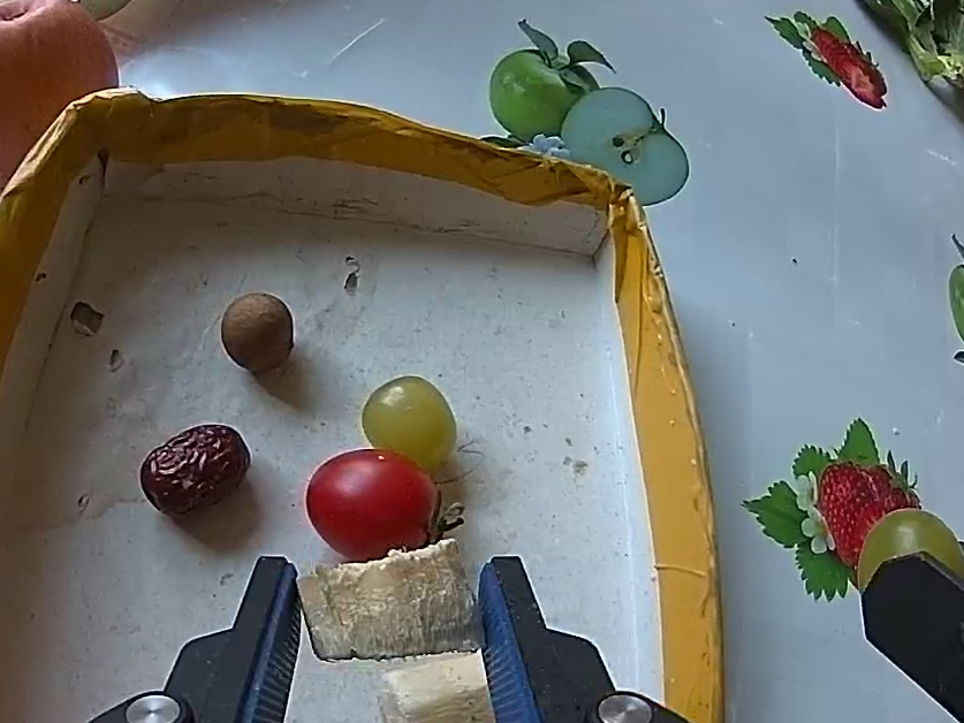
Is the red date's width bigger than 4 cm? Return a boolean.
False

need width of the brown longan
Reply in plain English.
To fit around the brown longan, the fingers should spread 2.1 cm.

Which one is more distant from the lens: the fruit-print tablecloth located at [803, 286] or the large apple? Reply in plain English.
Depth comparison of the fruit-print tablecloth and the large apple: the farther is the fruit-print tablecloth.

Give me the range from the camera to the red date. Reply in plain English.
The distance between the camera and the red date comes out to 17.7 cm.

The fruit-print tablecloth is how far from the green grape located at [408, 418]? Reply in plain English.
The real-world distance between the green grape and the fruit-print tablecloth is approximately 19.7 cm.

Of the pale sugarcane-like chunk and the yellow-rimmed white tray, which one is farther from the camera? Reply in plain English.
Comparing the yellow-rimmed white tray with the pale sugarcane-like chunk, the object at greater depth is the yellow-rimmed white tray.

